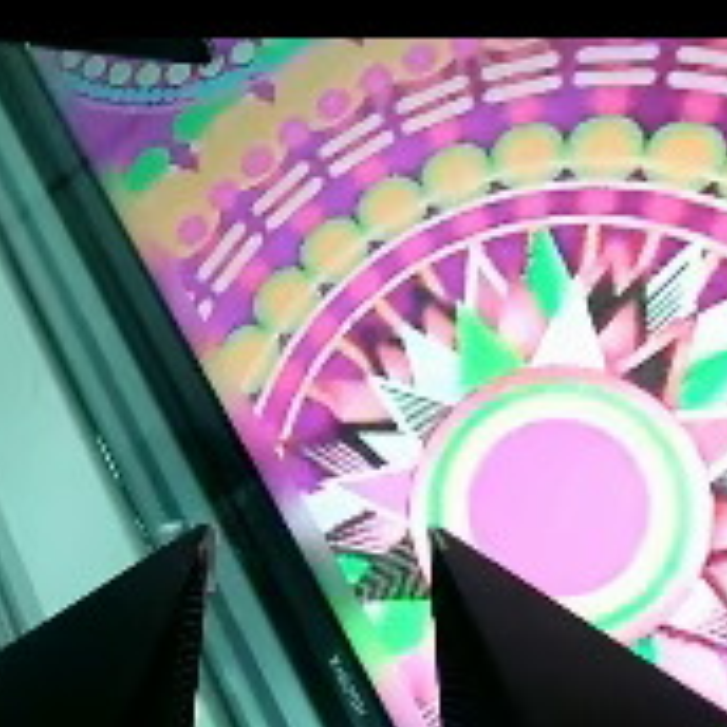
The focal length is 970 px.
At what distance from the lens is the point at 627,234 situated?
464 mm

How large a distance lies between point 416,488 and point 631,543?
0.331 feet

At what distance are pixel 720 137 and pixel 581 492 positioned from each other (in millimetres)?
177

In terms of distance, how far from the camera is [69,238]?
594 millimetres

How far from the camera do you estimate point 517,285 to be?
0.475m

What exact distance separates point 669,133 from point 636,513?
0.182 m

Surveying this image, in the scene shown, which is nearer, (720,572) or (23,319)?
(720,572)

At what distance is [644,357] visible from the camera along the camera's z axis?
44.1 cm

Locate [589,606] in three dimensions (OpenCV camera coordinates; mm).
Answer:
(97, 104, 413)

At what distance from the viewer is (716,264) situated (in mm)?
445

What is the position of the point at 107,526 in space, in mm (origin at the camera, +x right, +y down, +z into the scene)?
(-139, 88, 515)

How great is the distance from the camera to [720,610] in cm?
39.5

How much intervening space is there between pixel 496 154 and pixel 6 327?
12.23 inches

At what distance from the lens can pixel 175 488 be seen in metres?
0.509

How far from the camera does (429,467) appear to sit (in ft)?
1.510

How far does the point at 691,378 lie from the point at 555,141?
140 mm

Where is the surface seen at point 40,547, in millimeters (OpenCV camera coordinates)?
(-181, 103, 527)

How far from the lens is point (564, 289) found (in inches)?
18.35

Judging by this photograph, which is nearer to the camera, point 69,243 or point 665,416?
point 665,416

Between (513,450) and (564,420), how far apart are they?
0.026 m
